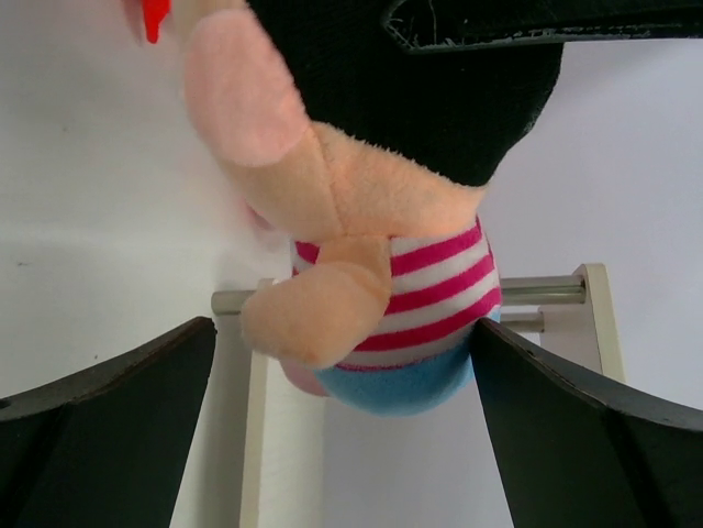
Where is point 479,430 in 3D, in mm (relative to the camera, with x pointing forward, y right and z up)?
(616, 184, -234)

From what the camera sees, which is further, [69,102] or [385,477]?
[385,477]

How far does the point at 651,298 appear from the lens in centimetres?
57.7

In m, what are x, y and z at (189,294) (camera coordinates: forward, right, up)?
(0.376, -0.142, -0.023)

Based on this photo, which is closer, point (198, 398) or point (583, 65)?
point (198, 398)

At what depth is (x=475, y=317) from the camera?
133 mm

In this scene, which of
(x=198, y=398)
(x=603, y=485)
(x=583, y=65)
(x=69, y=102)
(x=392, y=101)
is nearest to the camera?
(x=603, y=485)

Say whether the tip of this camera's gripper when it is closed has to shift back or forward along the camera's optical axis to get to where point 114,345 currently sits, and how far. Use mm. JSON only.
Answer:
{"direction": "forward", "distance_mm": 136}

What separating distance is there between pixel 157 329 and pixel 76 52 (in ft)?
0.637

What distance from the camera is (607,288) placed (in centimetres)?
33.8

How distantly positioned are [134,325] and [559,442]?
293mm

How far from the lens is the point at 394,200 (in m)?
0.108

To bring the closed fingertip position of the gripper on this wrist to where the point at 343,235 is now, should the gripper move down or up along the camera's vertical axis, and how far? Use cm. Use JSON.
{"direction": "up", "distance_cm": 2.8}

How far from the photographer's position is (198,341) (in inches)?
5.22

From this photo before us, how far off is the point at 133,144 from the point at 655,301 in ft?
2.109

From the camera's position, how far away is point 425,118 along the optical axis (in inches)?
3.98

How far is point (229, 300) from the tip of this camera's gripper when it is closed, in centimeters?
28.7

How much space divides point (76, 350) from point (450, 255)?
9.43 inches

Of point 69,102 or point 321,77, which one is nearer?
point 321,77

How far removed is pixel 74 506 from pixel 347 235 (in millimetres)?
79

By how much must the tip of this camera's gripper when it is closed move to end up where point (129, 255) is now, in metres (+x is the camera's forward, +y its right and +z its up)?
(0.154, -0.154, 0.029)

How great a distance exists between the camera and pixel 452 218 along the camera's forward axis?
0.380 feet

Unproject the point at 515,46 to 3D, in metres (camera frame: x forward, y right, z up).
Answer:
(0.098, 0.038, 0.051)

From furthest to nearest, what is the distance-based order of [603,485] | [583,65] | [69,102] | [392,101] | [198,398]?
1. [583,65]
2. [69,102]
3. [198,398]
4. [392,101]
5. [603,485]

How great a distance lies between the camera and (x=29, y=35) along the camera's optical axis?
23.3 cm

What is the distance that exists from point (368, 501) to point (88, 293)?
539 mm

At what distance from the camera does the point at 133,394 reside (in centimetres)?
9.3
